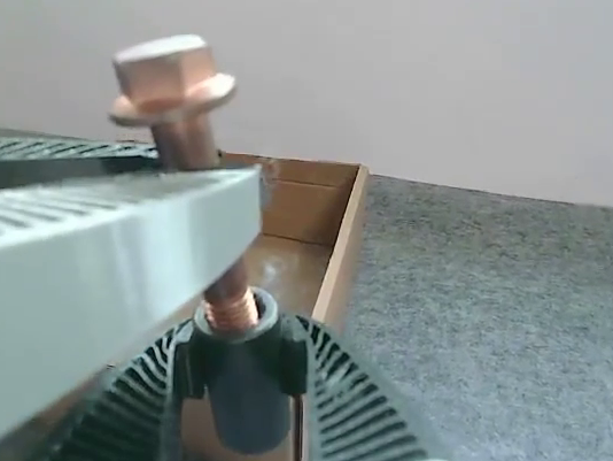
1. How far is the box wall @ <342, 252> from me, looking through this camera?
[1] 12.8 cm [2] 25.1 cm [3] 49.2 cm
2
2. From this vantage point, how far off is the dark sleeve @ <239, 386>?
[1] 51.2 cm [2] 4.8 cm [3] 10.6 cm [4] 23.3 cm
3
3. Which is more close to camera, the spot at pixel <497, 307> or the spot at pixel <412, 47>?
[1] the spot at pixel <497, 307> [2] the spot at pixel <412, 47>
1
4. Work out how far the spot at pixel <497, 307> is from the box wall @ <342, 252>.
[1] 12.2 cm [2] 5.6 cm
1
5. Let me know the depth of the spot at pixel <586, 244>.
[1] 25.6 cm [2] 17.7 cm [3] 12.3 cm [4] 36.9 cm
4
